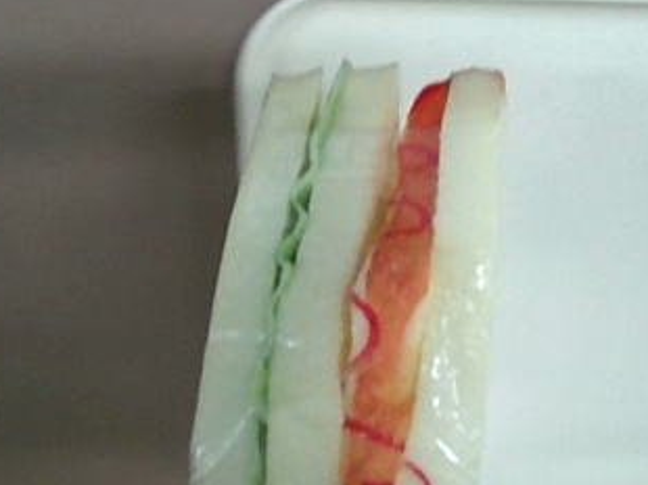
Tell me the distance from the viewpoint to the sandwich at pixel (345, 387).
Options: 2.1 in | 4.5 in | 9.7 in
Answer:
4.5 in
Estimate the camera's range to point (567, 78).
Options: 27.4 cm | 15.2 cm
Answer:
27.4 cm
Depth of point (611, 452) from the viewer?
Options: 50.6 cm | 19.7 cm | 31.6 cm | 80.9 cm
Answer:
31.6 cm
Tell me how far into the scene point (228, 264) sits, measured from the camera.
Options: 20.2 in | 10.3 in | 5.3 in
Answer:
5.3 in
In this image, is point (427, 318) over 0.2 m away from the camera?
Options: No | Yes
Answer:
No
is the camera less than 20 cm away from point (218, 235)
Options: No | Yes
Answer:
No
